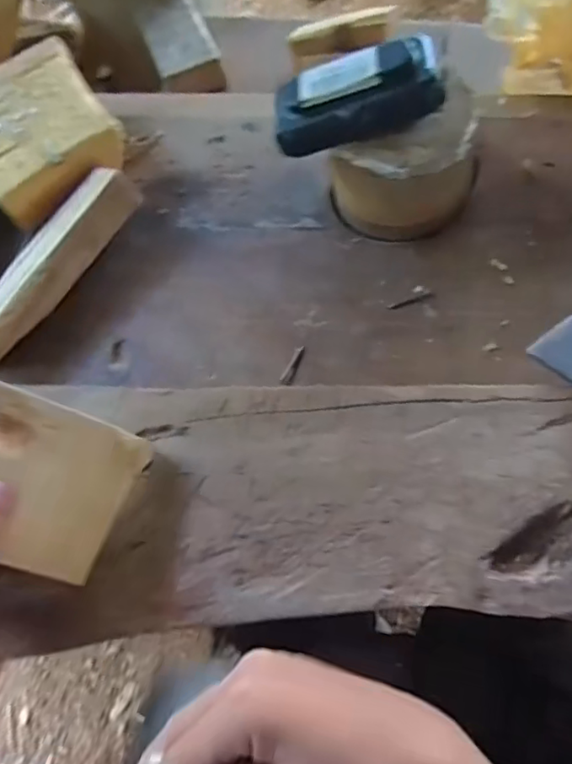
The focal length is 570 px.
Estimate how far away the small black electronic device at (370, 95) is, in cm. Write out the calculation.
Endpoints: (274, 122), (442, 70)
Actual span ≈ 10.8 cm
Span in pixels = √((442 − 274)² + (122 − 70)²) = 176 px
Distance = focal length × actual span ÷ span in pixels = 570 × 10.8 ÷ 176 = 35.0 cm
